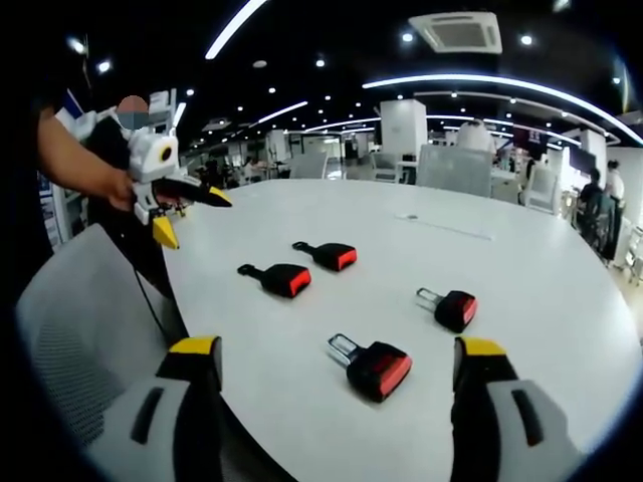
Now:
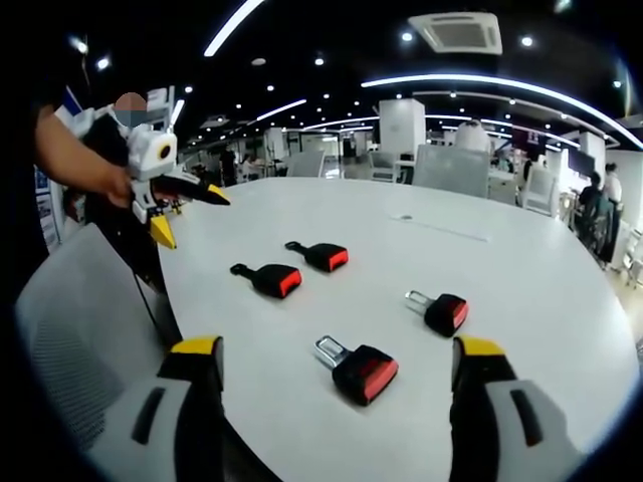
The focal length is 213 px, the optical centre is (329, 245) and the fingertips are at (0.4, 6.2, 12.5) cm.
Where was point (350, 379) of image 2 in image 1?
[365, 376]
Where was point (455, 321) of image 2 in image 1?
[465, 317]
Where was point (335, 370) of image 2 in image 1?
[349, 367]
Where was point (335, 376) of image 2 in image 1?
[349, 373]
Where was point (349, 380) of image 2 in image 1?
[364, 377]
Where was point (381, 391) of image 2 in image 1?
[395, 387]
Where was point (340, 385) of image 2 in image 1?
[354, 382]
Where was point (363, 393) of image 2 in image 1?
[378, 389]
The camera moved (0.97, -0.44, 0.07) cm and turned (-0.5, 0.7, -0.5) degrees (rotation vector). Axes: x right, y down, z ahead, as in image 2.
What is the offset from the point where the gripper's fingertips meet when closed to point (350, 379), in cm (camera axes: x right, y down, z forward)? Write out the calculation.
In image 1: (365, 376)
Lens distortion: too large to triangulate
Depth by eye: about 15.7 cm
Right of the camera: about 1.8 cm
Down from the camera: about 11.5 cm
Offset = (right, down, depth) - fingertips = (1.8, 11.5, 15.7) - (0.4, 6.2, 12.5) = (1.4, 5.3, 3.2) cm
Is that point where the fingertips would close? no
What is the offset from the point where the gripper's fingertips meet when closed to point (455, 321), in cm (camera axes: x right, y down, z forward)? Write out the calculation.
In image 1: (465, 317)
Lens distortion: too large to triangulate
Depth by eye: about 20.0 cm
Right of the camera: about 14.4 cm
Down from the camera: about 8.7 cm
Offset = (right, down, depth) - fingertips = (14.4, 8.7, 20.0) - (0.4, 6.2, 12.5) = (14.0, 2.5, 7.5) cm
Is that point where the fingertips would close? no
